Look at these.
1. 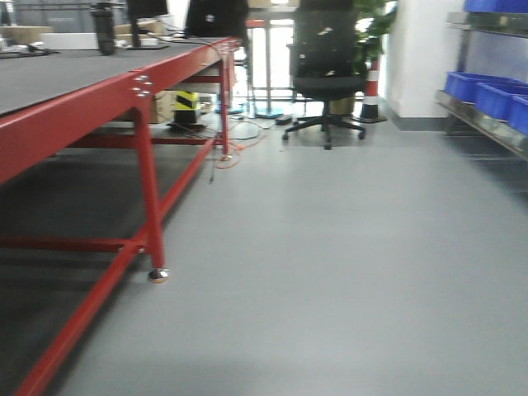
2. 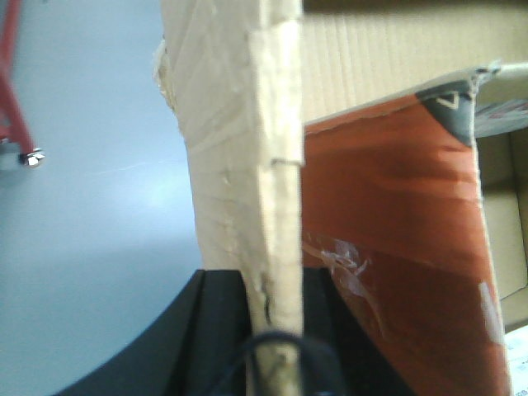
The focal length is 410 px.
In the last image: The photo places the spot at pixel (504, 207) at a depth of 33 cm.
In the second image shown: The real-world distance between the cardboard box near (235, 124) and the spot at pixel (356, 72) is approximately 21 cm.
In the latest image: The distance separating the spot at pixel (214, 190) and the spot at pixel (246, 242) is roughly 5 cm.
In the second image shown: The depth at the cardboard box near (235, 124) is 11 cm.
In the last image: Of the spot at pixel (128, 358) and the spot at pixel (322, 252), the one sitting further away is the spot at pixel (322, 252).
